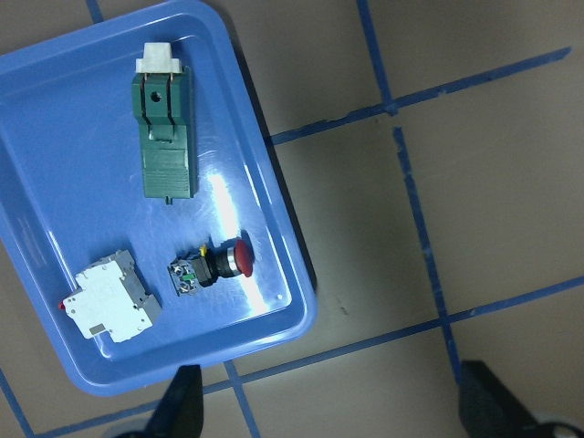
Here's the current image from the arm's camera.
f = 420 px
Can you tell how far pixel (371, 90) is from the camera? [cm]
Around 38 centimeters.

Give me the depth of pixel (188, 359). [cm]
Close to 40 centimeters.

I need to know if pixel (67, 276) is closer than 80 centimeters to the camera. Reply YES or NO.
YES.

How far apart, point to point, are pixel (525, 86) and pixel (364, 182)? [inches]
I get 7 inches.

